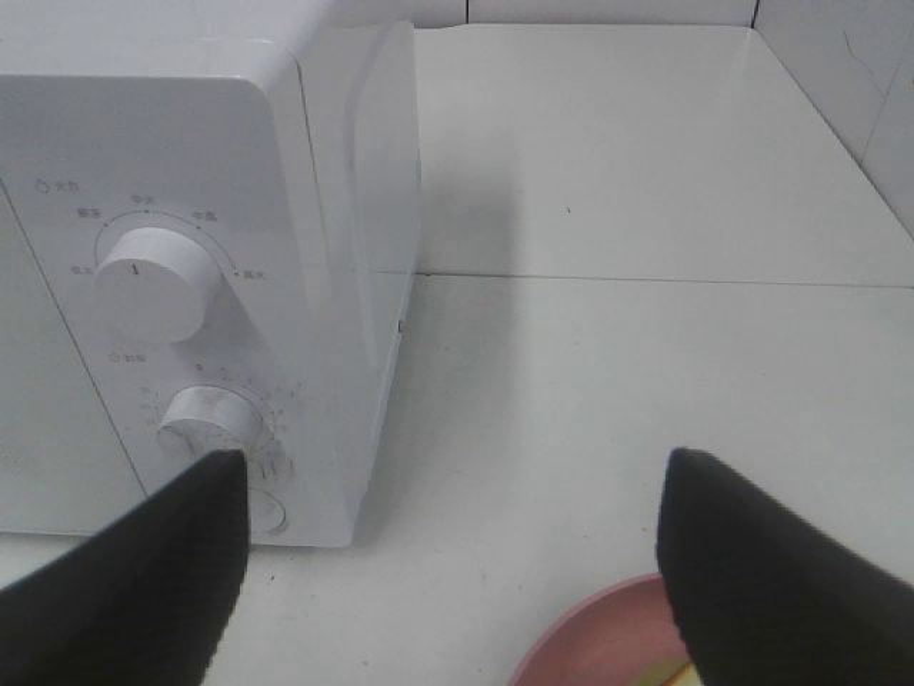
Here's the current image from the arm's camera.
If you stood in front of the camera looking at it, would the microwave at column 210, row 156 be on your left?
no
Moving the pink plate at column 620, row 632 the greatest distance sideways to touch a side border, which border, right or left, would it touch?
left
